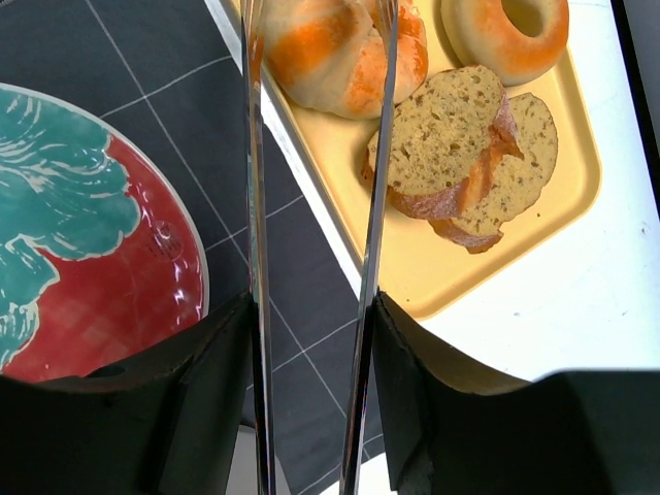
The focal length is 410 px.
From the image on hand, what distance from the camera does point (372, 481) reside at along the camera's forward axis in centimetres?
33.1

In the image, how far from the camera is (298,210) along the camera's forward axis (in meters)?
0.271

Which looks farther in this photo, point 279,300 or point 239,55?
point 279,300

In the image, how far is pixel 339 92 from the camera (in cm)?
23.0

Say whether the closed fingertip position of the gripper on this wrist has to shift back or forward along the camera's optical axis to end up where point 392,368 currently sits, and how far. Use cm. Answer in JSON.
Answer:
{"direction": "back", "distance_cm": 5.2}

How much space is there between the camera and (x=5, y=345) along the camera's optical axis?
0.226 m

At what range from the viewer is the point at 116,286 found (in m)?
0.236

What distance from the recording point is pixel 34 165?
0.213 metres

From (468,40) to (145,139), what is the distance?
21.4 centimetres

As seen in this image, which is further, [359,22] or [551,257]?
[551,257]

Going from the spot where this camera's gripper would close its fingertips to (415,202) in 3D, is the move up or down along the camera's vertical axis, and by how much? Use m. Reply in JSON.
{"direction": "up", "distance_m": 0.048}

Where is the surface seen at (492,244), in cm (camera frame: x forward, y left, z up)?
(30.1, -12.1, 0.7)

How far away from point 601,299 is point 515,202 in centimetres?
16.9

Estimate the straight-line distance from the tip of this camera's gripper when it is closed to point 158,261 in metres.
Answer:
0.129

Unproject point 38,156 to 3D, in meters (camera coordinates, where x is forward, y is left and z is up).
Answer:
(0.212, 0.155, 0.052)

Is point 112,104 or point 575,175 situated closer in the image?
point 112,104

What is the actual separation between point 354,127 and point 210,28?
0.106 metres

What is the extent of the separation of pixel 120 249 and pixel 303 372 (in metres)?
0.149

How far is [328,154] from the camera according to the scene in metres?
0.271

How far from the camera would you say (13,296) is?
0.733 ft

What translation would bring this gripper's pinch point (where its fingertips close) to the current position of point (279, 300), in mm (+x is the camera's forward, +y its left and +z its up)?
(129, 28, -16)

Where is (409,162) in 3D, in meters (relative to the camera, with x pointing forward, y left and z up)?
(0.252, -0.050, 0.057)

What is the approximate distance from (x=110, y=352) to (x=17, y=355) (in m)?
0.048

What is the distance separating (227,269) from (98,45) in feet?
0.480

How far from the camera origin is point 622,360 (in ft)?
1.325

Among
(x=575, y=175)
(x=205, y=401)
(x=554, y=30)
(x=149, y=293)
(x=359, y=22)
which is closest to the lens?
(x=205, y=401)

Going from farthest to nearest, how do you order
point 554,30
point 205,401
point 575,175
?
1. point 575,175
2. point 554,30
3. point 205,401
